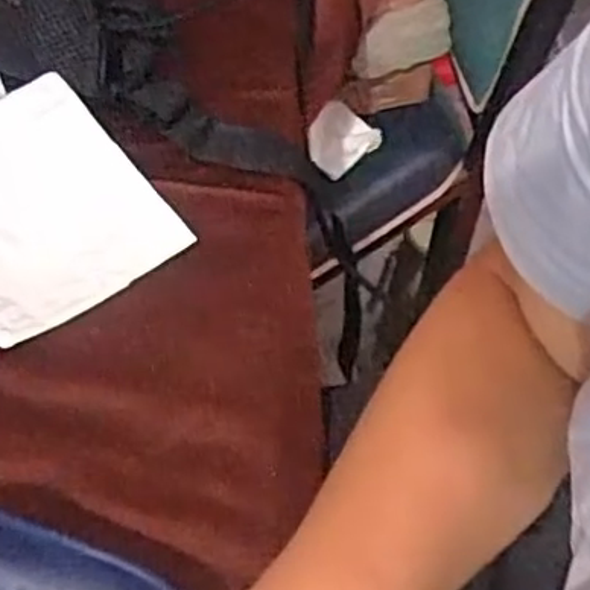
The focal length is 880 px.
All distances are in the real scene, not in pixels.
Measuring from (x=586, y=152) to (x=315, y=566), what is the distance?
16.7 centimetres

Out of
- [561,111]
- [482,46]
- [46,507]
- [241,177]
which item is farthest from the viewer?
[482,46]

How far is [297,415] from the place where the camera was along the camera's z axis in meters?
0.433

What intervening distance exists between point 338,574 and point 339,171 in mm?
458

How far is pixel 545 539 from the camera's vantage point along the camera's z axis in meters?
0.391

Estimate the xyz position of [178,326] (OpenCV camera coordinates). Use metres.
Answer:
(-0.059, 0.015, 0.450)

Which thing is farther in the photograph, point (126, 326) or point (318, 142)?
point (318, 142)

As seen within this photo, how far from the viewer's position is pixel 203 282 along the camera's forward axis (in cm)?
46.5

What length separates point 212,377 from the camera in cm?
43.7

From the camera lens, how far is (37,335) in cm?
44.2

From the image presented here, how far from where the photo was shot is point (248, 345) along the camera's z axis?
1.473 feet

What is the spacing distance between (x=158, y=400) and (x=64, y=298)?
0.079 metres

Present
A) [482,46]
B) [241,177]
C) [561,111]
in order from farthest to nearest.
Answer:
[482,46], [241,177], [561,111]

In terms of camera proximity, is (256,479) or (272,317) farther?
(272,317)

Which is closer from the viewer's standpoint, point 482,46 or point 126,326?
point 126,326

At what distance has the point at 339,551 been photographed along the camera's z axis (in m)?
0.321

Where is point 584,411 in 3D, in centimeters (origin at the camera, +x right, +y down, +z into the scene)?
(9.2, 3.6, 29.6)

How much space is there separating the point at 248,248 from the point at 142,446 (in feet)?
0.412

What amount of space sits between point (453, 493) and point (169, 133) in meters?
0.276

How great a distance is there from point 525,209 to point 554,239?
0.62 inches

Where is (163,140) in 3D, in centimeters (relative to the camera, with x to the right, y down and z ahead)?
(-7.8, -9.2, 51.4)

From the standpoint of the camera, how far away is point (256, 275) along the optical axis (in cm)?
47.3

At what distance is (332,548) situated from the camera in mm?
322
